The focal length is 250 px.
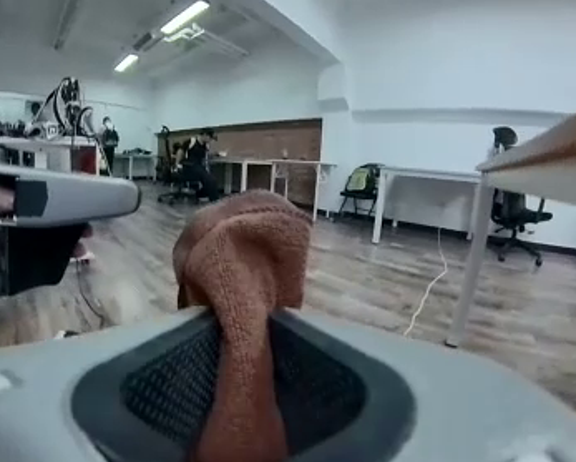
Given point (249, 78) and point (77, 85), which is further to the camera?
point (249, 78)

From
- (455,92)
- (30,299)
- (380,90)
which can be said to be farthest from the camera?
(380,90)

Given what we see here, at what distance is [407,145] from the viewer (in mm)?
2896

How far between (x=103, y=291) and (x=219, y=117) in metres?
4.343

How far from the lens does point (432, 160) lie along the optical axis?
2.777 m

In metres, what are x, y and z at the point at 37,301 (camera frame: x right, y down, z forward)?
(-1.139, 0.395, 0.835)

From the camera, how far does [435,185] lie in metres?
2.826

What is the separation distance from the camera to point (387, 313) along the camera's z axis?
1.269 metres

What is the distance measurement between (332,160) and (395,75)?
1.379 metres

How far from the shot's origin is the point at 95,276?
1.185 m

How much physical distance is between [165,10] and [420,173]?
4610 millimetres

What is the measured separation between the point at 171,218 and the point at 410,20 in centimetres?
380.6

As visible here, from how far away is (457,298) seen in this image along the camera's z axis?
1.424 m

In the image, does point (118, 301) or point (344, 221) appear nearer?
point (118, 301)

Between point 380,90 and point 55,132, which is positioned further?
point 380,90

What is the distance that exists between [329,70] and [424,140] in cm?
151.6

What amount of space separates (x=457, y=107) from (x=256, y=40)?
11.267ft

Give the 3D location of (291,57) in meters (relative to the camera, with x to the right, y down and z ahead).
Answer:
(0.128, -2.715, 3.369)

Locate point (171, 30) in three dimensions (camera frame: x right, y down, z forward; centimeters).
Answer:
(-177.6, -312.5, 286.8)

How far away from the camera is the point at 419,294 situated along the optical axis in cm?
146.9

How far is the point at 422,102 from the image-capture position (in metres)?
2.606

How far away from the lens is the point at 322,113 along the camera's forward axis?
10.819ft

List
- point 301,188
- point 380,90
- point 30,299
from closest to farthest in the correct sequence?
point 30,299, point 380,90, point 301,188
